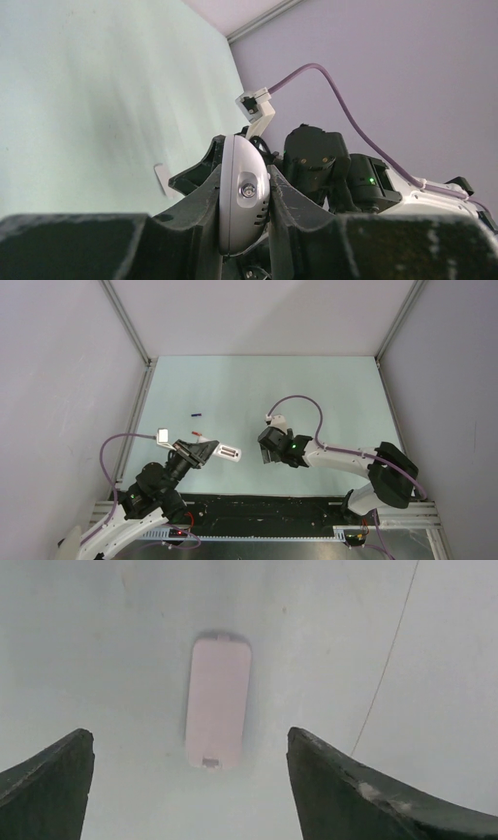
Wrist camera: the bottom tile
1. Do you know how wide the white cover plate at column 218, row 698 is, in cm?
2.8 cm.
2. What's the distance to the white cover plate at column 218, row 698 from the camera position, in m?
0.199 m.
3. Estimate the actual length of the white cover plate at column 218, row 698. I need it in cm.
6.7 cm.
